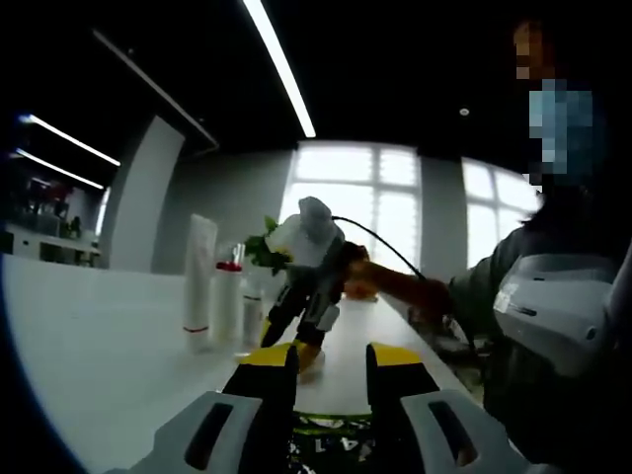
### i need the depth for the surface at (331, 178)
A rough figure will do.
9 ft.

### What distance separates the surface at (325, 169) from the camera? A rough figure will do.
9 ft.

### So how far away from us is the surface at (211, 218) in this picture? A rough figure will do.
9 ft.

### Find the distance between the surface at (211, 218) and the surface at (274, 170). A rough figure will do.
4 ft.

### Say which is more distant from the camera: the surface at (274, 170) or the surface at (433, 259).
The surface at (274, 170).

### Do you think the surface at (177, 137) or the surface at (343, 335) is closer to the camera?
The surface at (343, 335).

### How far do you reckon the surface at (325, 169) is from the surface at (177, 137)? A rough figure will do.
7 ft.

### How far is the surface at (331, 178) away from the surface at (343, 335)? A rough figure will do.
8 ft.

